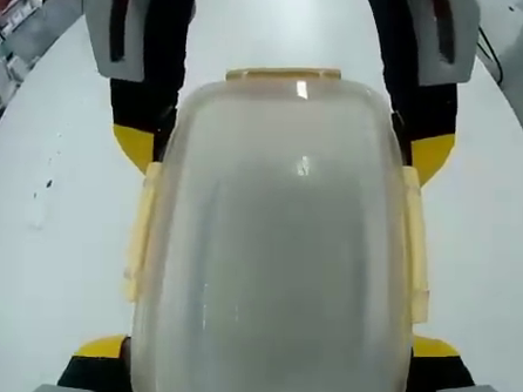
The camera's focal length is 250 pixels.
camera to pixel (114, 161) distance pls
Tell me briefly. Pixel (114, 161) is at a depth of 21.0 centimetres.
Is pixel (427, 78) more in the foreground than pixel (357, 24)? Yep.
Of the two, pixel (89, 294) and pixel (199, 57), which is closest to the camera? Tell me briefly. Of the two, pixel (89, 294) and pixel (199, 57), the one nearest the camera is pixel (89, 294).
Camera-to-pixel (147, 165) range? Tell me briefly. The estimated depth of pixel (147, 165) from the camera is 11.3 centimetres.
